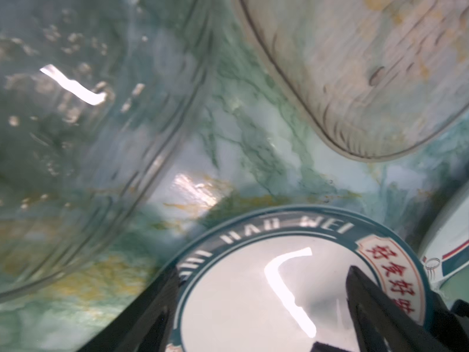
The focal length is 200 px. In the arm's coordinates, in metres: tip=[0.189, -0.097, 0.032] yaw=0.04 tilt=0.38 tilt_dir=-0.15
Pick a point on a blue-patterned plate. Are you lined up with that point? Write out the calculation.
Blue-patterned plate: at (263, 270)
Where the gripper would land: (250, 251)
Offset right in the image ≈ 0.007 m
Offset up in the image ≈ -0.017 m
Image right, in the arm's axes = (cos(yaw), sin(yaw)) = (cos(0.04), sin(0.04)) = (0.999, 0.040)
Image up, in the arm's axes = (-sin(yaw), cos(yaw)) = (-0.040, 0.999)
Move = offset right × image right + offset up × image up = 0.007 × (0.999, 0.040) + (-0.017) × (-0.040, 0.999) = (0.008, -0.017) m
New position = tip + move = (0.189, -0.097) + (0.008, -0.017) = (0.197, -0.114) m
Length of the move = √(0.008² + (-0.017)²) = 0.019 m
Lined up (within 0.02 m)? 0.019 < 0.02, so yes
